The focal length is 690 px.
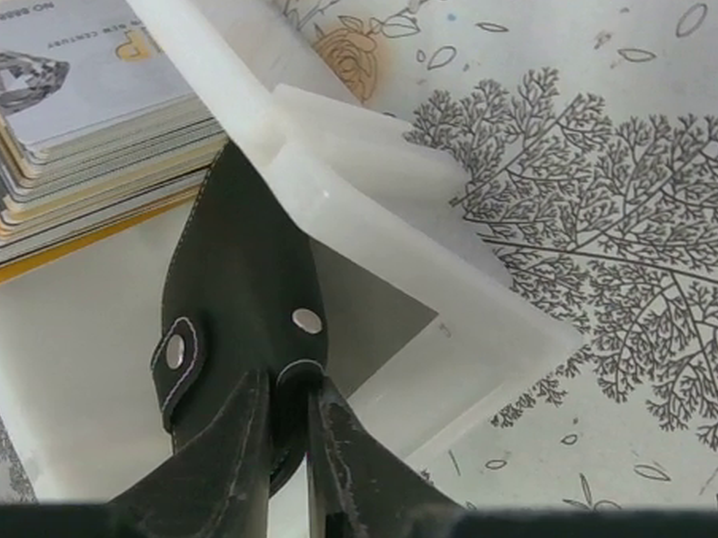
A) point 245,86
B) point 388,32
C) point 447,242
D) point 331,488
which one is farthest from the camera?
point 388,32

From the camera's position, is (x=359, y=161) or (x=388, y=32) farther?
(x=388, y=32)

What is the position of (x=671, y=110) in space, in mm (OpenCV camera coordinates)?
(69, -35, 162)

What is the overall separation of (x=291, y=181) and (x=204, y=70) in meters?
0.030

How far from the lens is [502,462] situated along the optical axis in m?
0.184

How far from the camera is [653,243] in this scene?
164 mm

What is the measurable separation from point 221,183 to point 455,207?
6.3cm

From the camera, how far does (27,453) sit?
0.561 ft

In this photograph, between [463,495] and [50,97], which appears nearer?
[50,97]

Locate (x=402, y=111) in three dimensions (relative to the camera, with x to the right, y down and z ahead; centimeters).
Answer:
(1.2, -4.4, 19.8)

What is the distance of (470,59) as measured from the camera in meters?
0.187

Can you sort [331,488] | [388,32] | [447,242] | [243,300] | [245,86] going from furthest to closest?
1. [388,32]
2. [447,242]
3. [243,300]
4. [245,86]
5. [331,488]

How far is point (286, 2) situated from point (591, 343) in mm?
138

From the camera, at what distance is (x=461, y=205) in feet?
0.621

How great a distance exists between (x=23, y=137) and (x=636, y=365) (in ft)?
0.513

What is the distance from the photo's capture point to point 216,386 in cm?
15.2

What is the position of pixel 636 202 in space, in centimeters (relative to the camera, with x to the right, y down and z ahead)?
(6.3, -1.5, 16.6)

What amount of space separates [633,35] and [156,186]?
12.7 centimetres

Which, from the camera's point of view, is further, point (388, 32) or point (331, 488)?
point (388, 32)

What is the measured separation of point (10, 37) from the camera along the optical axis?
17.7 centimetres

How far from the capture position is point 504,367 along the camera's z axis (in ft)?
0.481

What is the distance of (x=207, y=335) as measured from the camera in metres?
0.157

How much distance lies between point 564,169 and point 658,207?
0.077ft
